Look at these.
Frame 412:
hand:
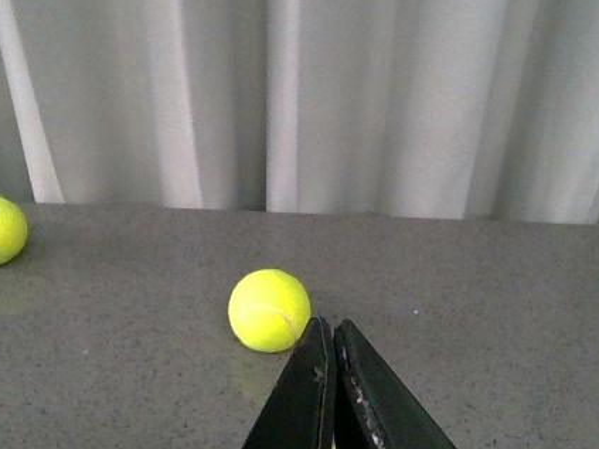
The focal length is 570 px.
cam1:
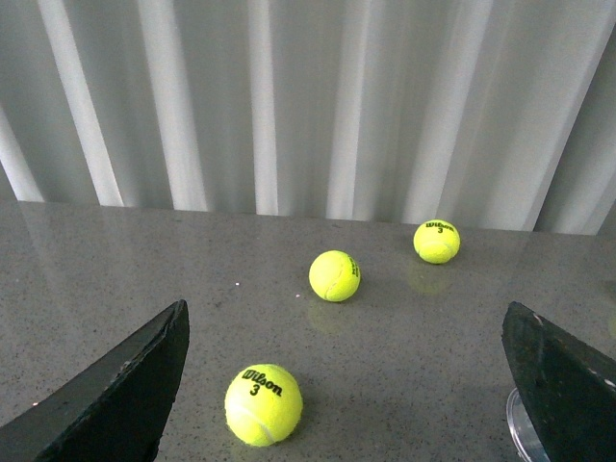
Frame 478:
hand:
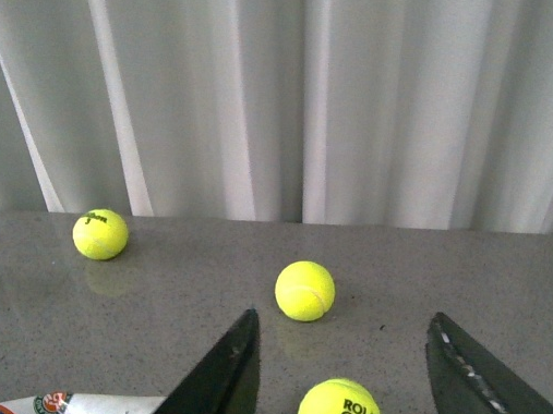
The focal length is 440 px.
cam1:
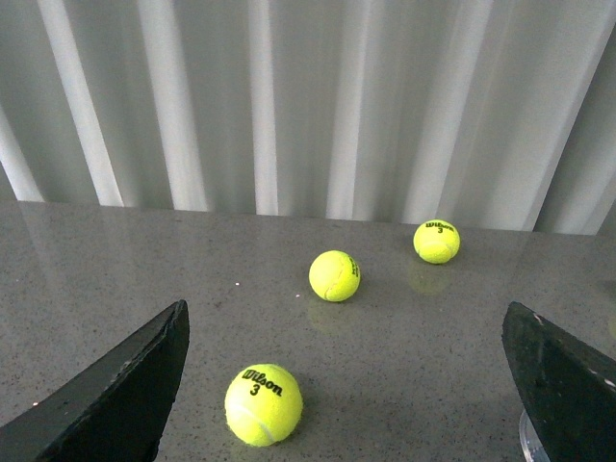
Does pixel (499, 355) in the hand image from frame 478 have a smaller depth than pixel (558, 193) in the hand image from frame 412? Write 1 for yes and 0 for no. 1
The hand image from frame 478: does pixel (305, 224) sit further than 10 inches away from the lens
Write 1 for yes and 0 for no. 1
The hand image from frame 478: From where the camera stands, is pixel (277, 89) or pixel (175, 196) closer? pixel (277, 89)
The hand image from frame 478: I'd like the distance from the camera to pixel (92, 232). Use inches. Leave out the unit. 22.5
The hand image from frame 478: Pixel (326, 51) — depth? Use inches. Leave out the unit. 21.7
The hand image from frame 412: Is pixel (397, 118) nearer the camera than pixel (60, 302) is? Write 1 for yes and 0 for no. 0
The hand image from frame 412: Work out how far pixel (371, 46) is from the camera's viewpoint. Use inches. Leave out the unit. 22.6
